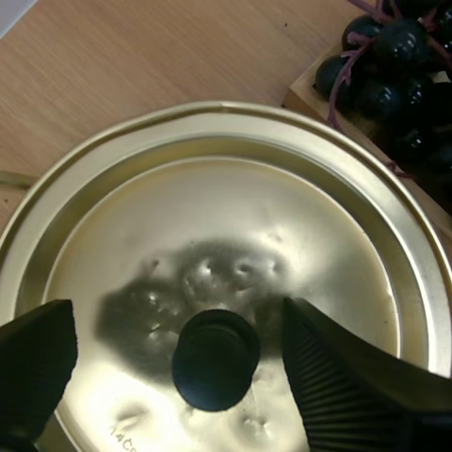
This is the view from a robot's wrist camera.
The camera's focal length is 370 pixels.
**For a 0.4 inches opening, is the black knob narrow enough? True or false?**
False

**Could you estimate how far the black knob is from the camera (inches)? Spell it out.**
Four inches

